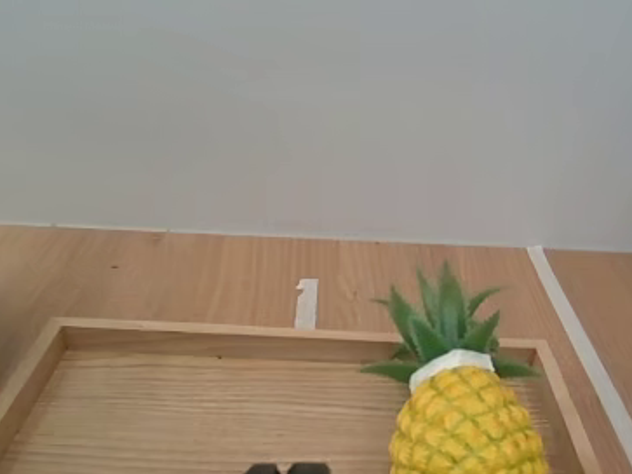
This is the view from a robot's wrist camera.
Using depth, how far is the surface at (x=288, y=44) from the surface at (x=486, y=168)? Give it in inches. They're about 6.2 in apart.
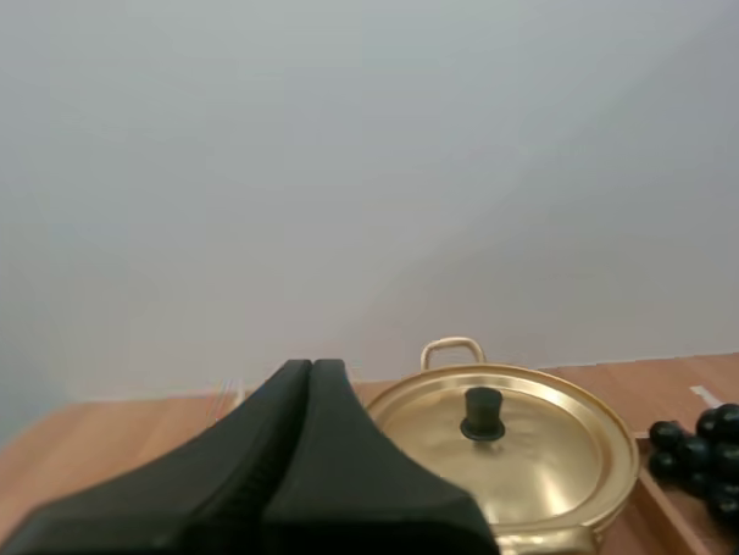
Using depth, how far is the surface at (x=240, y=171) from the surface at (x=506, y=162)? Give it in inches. They're about 9.9 in apart.
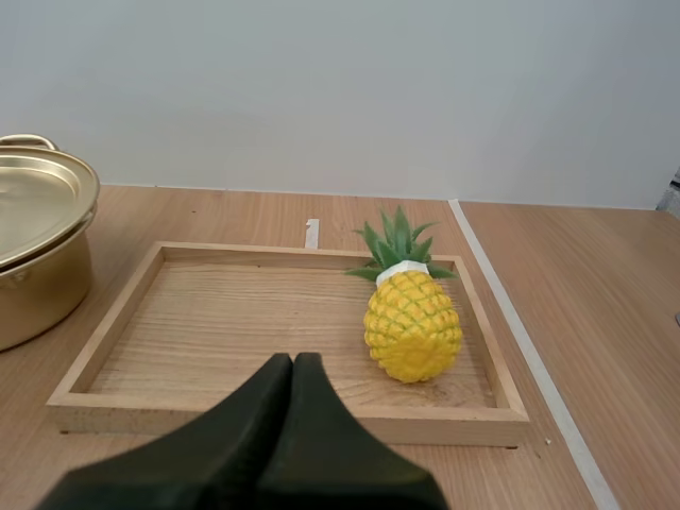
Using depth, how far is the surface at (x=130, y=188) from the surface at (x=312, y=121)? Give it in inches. They're about 8.9 in apart.
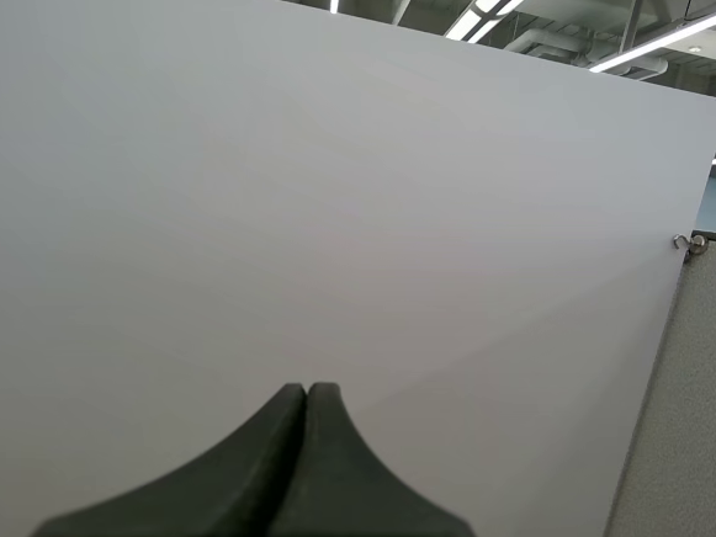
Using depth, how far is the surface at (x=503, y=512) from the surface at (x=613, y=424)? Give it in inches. They're about 6.7 in apart.
